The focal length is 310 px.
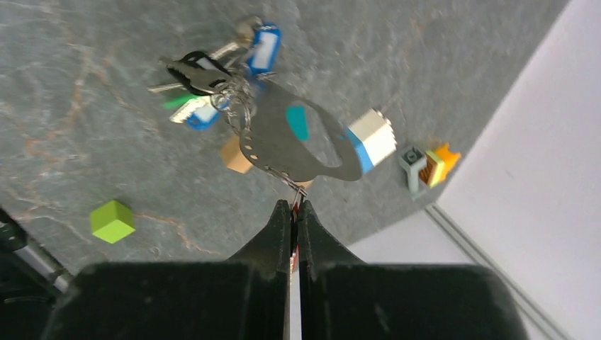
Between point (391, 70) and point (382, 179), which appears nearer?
point (391, 70)

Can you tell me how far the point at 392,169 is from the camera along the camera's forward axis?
1.721 ft

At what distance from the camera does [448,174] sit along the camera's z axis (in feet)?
2.250

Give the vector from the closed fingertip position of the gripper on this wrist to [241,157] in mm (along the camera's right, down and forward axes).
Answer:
(-53, -30, 142)

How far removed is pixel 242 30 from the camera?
0.234m

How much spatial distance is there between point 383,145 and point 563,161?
37.8 centimetres

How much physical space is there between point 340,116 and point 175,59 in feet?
0.644

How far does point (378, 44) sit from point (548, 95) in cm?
40.1

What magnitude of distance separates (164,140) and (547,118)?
0.613m

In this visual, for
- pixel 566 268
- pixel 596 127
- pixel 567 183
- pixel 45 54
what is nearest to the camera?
pixel 45 54

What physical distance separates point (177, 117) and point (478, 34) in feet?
1.224

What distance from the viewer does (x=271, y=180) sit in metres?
0.381

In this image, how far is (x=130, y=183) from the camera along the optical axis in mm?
280

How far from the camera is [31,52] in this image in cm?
18.1

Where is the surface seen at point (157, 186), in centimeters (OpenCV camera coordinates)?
(-13.8, 1.5, 29.8)

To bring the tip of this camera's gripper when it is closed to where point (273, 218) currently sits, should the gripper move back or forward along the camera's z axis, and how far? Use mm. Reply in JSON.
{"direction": "back", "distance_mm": 32}

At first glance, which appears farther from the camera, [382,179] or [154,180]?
[382,179]

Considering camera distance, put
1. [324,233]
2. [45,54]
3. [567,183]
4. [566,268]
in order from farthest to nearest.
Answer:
[566,268] > [567,183] > [45,54] > [324,233]

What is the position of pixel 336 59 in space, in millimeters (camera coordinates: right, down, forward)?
(37, -109, 299)

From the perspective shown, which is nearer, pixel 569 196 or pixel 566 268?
pixel 569 196

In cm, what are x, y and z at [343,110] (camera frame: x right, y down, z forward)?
(5.1, -7.0, 35.4)

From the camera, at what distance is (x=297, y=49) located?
270 mm

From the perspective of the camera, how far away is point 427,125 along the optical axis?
1.580ft

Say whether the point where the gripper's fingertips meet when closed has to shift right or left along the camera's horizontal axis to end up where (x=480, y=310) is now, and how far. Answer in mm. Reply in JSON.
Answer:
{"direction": "right", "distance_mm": 20}

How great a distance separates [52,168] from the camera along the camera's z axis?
23.5 centimetres

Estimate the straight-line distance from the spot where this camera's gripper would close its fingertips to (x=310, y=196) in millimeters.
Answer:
303

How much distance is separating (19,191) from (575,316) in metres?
0.865
